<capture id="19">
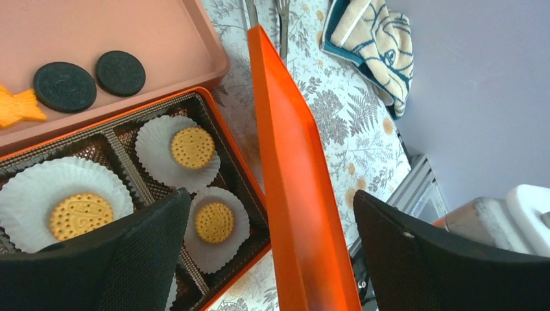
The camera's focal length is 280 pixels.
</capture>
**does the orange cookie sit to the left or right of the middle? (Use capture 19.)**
left

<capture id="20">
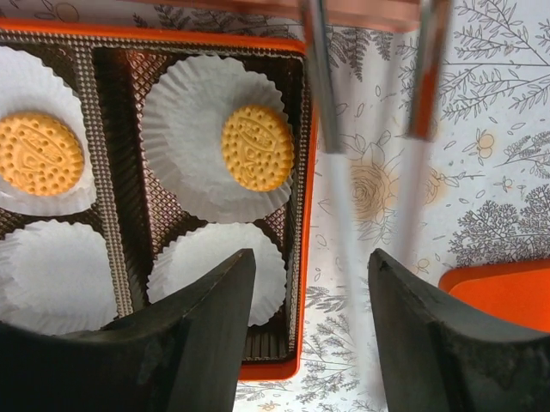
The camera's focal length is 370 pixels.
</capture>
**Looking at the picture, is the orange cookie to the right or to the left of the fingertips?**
left

